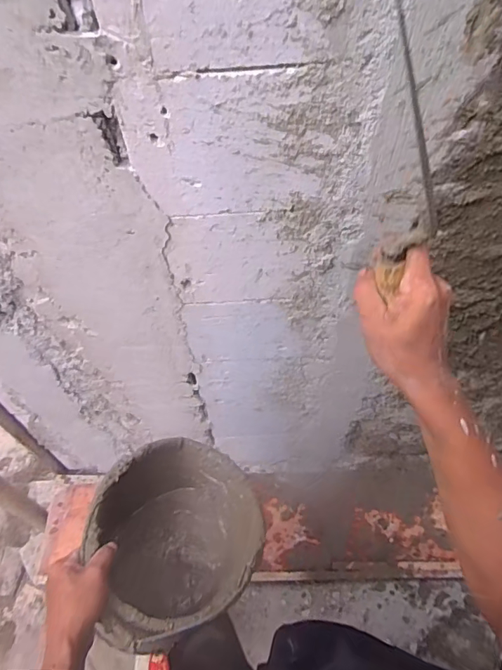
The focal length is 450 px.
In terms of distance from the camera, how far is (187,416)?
116.9 cm

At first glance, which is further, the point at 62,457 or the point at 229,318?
the point at 62,457

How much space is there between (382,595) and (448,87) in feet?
4.21

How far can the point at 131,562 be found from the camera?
2.498 feet

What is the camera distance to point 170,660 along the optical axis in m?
0.68

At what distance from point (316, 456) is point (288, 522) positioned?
210 mm

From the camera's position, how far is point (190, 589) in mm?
728

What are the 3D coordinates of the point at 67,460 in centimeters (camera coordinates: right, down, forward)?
(-54.8, 37.4, 136.1)

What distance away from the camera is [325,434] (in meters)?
1.25

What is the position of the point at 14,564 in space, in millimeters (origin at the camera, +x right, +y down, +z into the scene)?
(-794, 769, 1532)

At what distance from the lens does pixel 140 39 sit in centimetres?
48.1

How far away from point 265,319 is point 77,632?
55.9 cm

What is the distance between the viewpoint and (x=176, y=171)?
1.998 ft

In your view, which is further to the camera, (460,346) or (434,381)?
(460,346)

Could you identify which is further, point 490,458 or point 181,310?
point 181,310

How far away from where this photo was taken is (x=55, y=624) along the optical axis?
0.51m

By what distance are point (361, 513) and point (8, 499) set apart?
3.272 feet

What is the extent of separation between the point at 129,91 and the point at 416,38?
1.058 ft

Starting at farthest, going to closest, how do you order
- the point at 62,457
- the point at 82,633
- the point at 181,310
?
the point at 62,457, the point at 181,310, the point at 82,633

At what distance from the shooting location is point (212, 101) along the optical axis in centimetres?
53.6

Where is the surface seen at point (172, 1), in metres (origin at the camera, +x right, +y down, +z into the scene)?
(-0.080, -0.338, 0.456)

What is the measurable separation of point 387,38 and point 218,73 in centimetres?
18.6

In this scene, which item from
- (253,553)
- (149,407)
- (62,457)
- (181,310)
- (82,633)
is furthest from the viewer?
(62,457)
